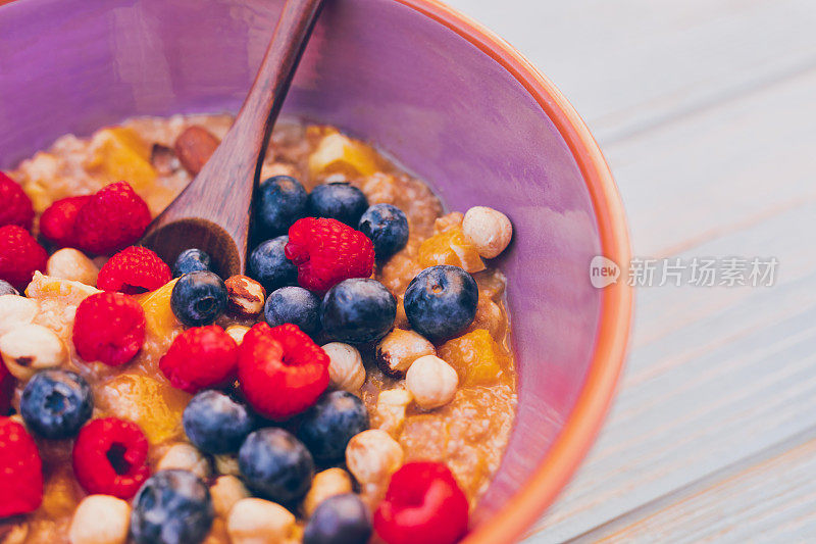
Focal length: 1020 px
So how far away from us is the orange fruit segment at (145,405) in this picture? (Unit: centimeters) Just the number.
21.0

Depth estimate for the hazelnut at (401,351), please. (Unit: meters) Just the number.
0.223

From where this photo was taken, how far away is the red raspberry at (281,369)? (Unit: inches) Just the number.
8.0

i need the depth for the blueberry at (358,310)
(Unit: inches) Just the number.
8.5

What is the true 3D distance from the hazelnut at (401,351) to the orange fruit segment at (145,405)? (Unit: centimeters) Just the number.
5.5

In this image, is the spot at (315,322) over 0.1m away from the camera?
yes

